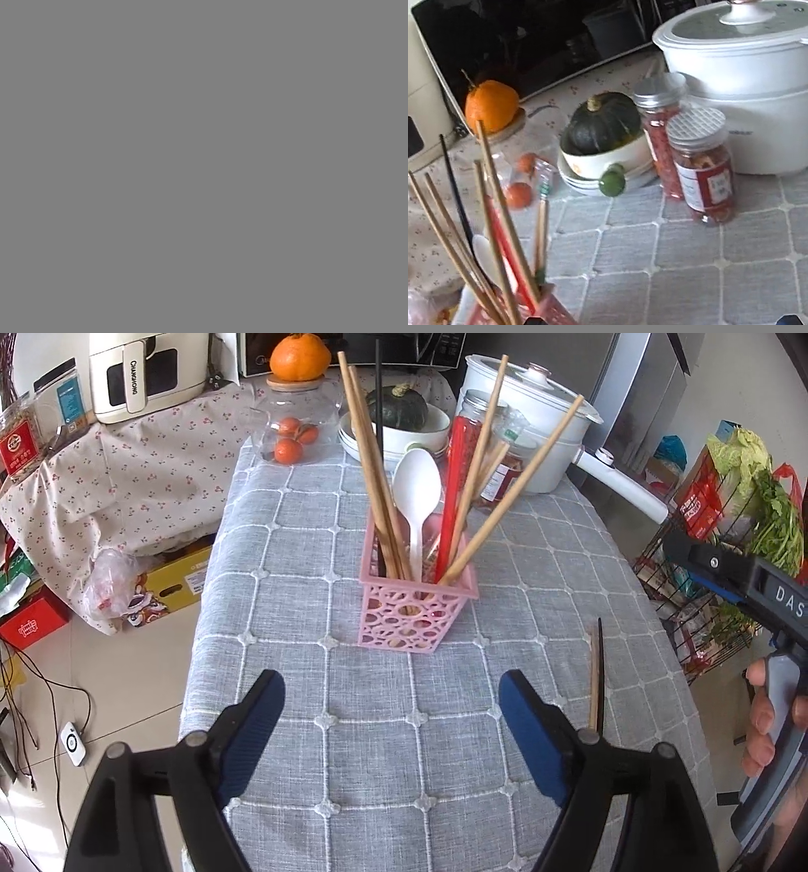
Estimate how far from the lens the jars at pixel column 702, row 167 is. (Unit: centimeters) 33.5
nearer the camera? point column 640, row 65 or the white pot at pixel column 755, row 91 white pot at pixel column 755, row 91
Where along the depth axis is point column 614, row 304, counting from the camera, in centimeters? 33.8
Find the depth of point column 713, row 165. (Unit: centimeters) 33.3
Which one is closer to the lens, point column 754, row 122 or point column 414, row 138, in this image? point column 754, row 122
